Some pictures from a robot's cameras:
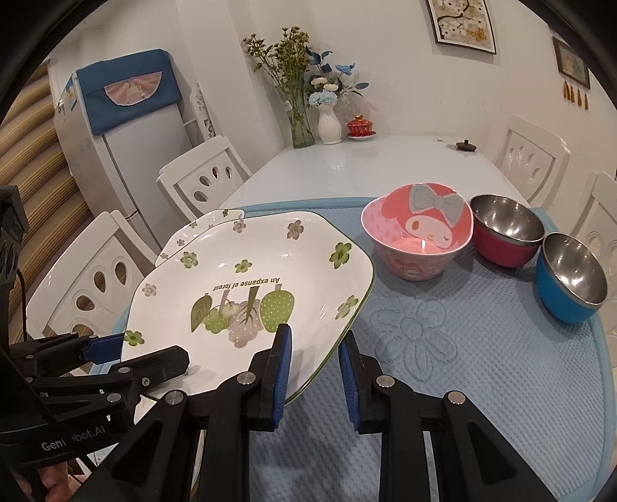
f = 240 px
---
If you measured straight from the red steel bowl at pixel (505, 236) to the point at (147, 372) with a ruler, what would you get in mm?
about 336 mm
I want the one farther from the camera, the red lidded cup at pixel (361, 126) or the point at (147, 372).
the red lidded cup at pixel (361, 126)
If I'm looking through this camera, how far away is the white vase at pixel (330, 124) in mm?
about 767 mm
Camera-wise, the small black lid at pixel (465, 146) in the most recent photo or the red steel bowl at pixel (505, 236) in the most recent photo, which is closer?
the red steel bowl
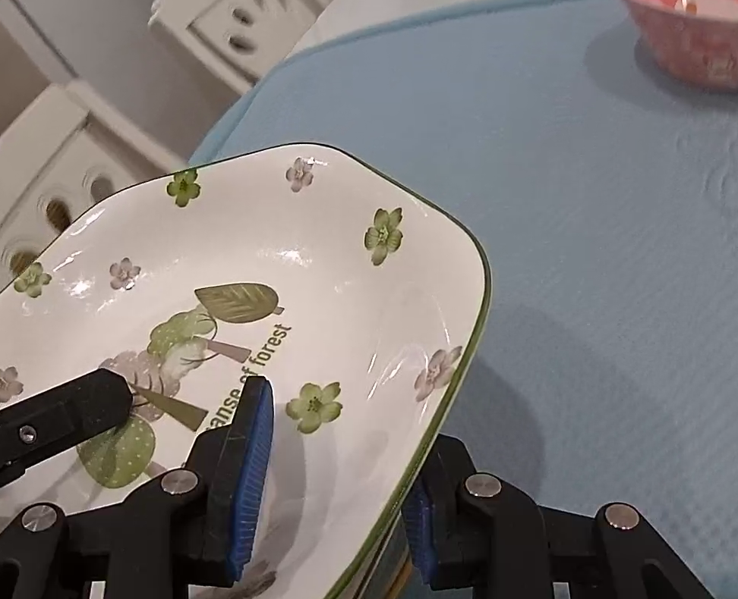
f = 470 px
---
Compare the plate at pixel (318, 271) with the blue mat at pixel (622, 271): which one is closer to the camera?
the plate
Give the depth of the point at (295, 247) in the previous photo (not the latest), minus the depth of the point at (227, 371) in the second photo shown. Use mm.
39 mm
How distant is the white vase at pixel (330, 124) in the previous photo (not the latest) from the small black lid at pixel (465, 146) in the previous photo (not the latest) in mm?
about 502 mm
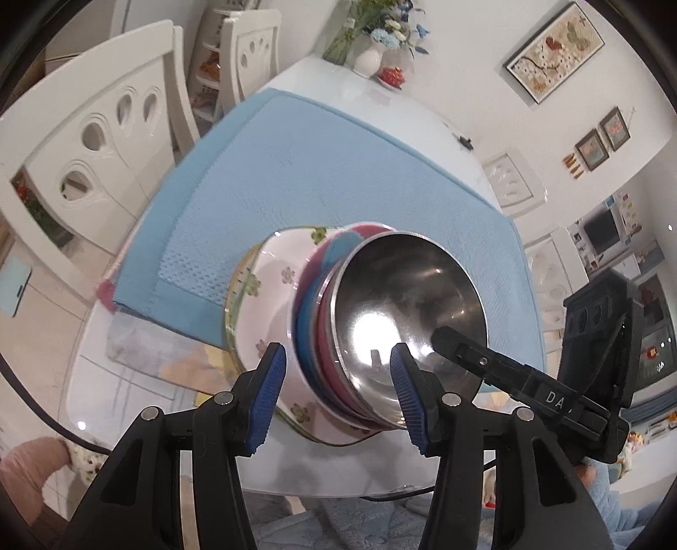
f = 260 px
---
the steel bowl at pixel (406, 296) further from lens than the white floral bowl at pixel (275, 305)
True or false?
false
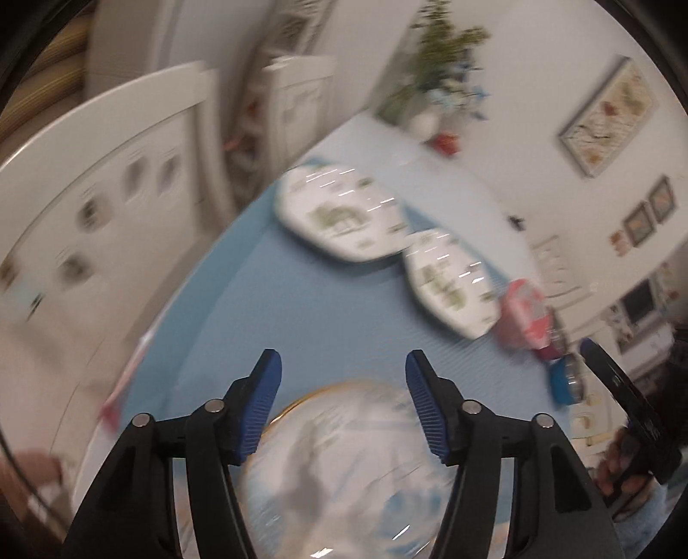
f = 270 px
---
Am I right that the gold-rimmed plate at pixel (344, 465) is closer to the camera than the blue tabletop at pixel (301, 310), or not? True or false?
true
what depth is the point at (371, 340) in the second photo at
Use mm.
about 139 mm
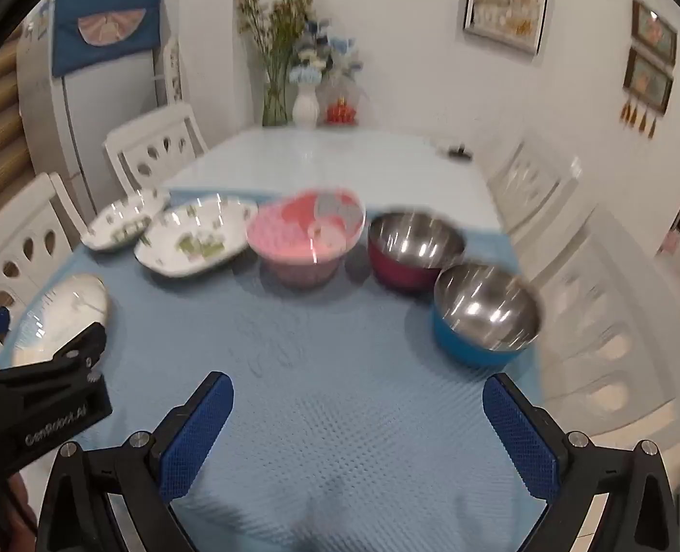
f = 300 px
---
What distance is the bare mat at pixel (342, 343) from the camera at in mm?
about 299 mm
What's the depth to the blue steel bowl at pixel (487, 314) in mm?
about 305 mm
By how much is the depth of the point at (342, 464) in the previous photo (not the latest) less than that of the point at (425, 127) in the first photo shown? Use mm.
561 mm
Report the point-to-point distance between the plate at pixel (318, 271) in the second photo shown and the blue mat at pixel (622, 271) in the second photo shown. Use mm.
about 136 mm
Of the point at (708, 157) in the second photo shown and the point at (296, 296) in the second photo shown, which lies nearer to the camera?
the point at (296, 296) in the second photo shown
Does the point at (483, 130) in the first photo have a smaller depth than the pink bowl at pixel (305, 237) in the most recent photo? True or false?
false
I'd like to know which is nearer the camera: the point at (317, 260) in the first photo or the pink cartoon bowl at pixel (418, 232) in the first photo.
the point at (317, 260) in the first photo
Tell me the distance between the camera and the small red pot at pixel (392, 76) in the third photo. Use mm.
about 758 mm
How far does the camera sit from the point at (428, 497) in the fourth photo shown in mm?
about 199 mm
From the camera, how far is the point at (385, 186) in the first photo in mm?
about 473 mm
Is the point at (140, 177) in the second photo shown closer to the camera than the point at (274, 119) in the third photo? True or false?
false
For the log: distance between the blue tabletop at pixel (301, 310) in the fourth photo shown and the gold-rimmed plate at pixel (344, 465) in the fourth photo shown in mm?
about 157 mm
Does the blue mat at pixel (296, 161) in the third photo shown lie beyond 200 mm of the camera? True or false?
true
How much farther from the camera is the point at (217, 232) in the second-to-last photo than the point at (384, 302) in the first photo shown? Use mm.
151 mm
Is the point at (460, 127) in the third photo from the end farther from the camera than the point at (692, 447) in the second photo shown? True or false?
true
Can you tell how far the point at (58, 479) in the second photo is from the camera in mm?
about 130 mm
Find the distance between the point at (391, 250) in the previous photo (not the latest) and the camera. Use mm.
about 346 mm
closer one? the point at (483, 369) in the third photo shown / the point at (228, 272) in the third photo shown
the point at (483, 369) in the third photo shown
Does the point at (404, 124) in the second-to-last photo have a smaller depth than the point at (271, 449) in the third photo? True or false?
false
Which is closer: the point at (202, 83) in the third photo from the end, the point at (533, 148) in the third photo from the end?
the point at (202, 83) in the third photo from the end
